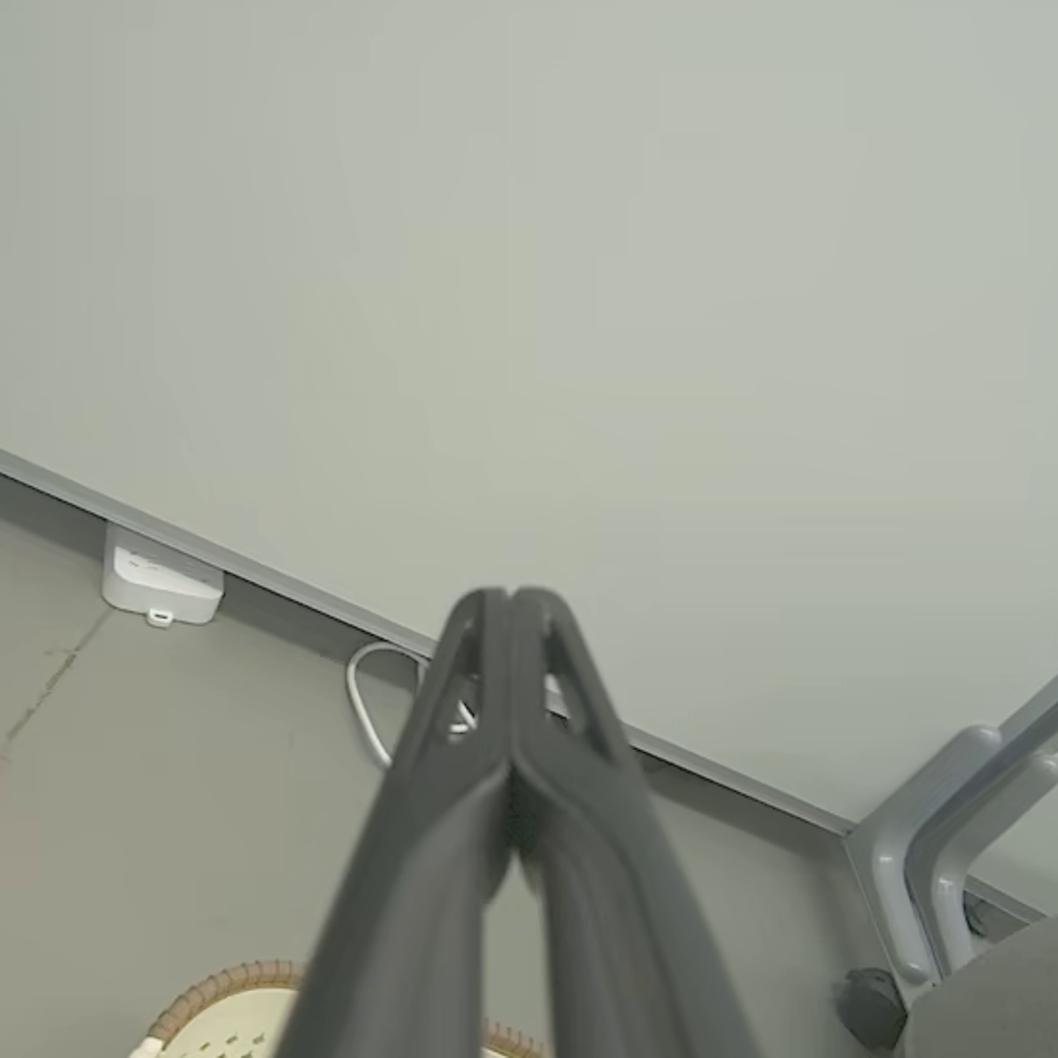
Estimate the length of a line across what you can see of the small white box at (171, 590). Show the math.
Physical size ~ 9.4 cm
Endpoints: (107, 563), (216, 609)
Apparent size = sqrt((216 - 107)**2 + (609 - 563)**2) = 118 px
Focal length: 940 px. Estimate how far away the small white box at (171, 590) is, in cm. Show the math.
Distance from the camera = focal length * physical size / apparent size = 940 * 9.4 / 118 = 74.9 cm
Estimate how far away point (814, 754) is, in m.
0.886
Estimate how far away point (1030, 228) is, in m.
0.623
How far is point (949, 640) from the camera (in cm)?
81.1
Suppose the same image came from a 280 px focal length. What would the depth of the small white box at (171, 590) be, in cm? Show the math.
Distance from the camera = focal length * physical size / apparent size = 280 * 9.4 / 118 = 22.3 cm
